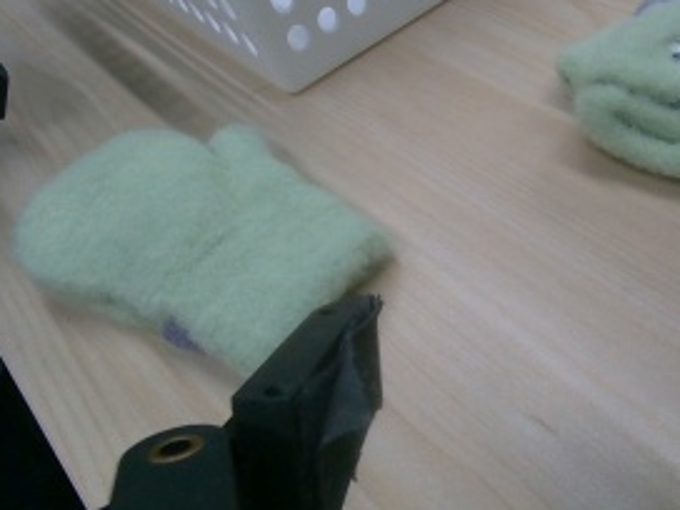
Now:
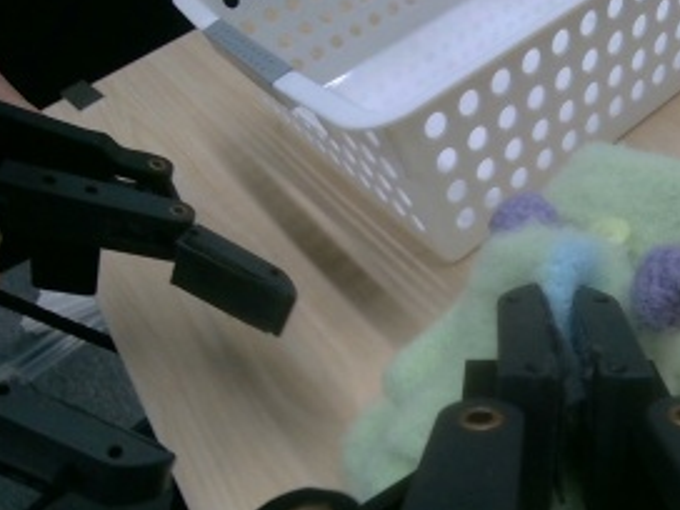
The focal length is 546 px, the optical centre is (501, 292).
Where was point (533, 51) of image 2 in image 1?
out of view
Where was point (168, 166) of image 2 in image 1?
moved
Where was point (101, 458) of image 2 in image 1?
moved
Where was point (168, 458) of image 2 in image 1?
moved
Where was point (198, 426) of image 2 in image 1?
[1, 252]
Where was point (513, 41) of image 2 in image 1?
out of view
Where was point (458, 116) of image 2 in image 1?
out of view
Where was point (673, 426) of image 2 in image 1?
on the gripper
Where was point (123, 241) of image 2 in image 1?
moved
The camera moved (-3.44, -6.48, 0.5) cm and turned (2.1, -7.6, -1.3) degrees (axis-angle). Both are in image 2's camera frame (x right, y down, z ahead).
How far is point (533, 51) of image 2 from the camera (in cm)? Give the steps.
Same point in image 1: out of view, so can't triangulate
Estimated depth ≈ 19.0 cm
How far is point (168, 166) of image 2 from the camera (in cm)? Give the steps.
Same point in image 1: it moved, so can't triangulate
Estimated depth ≈ 18.8 cm
